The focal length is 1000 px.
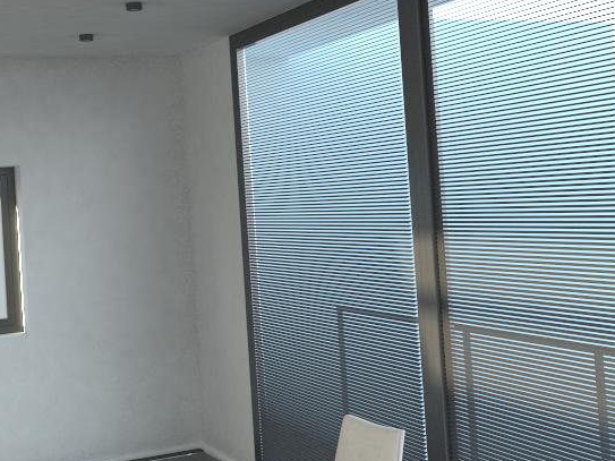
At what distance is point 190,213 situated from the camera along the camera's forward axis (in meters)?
6.91

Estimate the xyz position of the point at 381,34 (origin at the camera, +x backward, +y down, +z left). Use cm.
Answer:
(-459, -90, -34)

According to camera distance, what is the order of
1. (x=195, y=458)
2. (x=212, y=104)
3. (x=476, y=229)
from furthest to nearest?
(x=212, y=104), (x=476, y=229), (x=195, y=458)

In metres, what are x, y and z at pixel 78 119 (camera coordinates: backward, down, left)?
(-6.59, -0.74, 1.52)

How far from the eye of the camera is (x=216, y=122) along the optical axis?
637cm

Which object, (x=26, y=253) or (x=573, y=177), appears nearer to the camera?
(x=573, y=177)

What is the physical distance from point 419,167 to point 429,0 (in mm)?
712

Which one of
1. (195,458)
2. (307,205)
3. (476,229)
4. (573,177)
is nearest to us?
(573,177)

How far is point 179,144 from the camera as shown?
691 centimetres

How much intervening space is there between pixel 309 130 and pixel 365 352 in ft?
3.89

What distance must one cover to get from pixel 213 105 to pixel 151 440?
2.30 m

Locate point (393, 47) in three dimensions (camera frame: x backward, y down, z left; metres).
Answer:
(-4.50, -0.83, -0.39)

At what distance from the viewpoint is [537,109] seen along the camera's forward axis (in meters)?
3.68

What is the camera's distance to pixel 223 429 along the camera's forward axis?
6.64 m

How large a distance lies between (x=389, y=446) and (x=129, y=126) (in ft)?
13.4

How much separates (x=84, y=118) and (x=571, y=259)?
3.96m

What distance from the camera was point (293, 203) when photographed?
5513 millimetres

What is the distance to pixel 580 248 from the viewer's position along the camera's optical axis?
3537mm

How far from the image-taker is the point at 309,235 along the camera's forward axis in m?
5.35

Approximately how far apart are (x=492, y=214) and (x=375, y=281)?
0.92m

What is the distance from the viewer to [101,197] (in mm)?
6664

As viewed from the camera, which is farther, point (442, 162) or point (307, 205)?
point (307, 205)

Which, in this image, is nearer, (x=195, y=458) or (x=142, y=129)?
(x=195, y=458)
